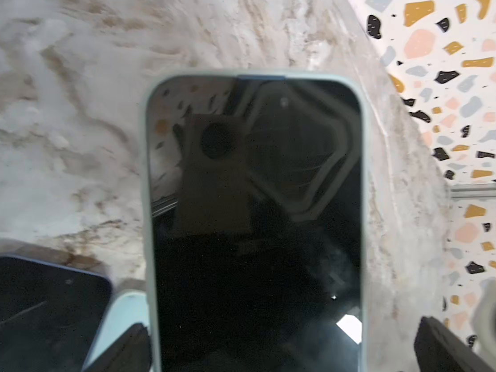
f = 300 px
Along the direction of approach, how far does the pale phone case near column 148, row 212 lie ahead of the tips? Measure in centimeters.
1.1 centimeters
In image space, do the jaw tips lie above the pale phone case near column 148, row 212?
no
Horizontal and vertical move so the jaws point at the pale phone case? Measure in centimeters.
left 3.7 centimeters; up 3.9 centimeters
